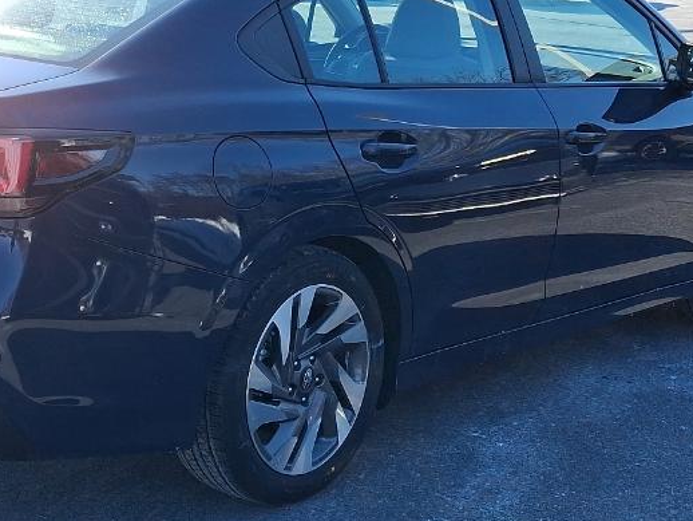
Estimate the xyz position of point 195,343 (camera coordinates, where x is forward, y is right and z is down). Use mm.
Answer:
(3658, -378, 209)

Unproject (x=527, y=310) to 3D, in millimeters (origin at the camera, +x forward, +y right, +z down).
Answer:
(4885, 595, 163)

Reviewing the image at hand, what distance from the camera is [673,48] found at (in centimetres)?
562

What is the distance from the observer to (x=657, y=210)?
538 cm

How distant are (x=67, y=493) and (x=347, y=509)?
797mm

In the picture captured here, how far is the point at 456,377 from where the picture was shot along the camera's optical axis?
539 cm

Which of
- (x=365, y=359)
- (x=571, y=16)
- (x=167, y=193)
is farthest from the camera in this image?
(x=571, y=16)

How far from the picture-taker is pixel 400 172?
4.21 metres

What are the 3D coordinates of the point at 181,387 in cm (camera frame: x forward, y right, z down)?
(366, -42, 32)

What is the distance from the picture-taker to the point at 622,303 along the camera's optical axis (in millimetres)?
5408

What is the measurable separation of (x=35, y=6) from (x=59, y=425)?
4.23 ft

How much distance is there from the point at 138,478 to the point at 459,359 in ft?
3.62

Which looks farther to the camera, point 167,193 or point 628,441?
point 628,441

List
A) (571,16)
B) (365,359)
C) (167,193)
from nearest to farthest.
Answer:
(167,193)
(365,359)
(571,16)

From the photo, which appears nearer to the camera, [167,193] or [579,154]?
[167,193]

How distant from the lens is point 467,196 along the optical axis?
4.45 meters

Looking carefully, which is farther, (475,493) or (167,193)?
(475,493)

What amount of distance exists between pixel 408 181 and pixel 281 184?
1.79 feet

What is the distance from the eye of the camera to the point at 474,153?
4459 millimetres

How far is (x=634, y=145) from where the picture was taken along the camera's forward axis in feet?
16.9

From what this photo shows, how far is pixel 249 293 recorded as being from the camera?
376 centimetres

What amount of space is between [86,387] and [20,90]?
73cm

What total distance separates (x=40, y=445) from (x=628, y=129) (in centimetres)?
254
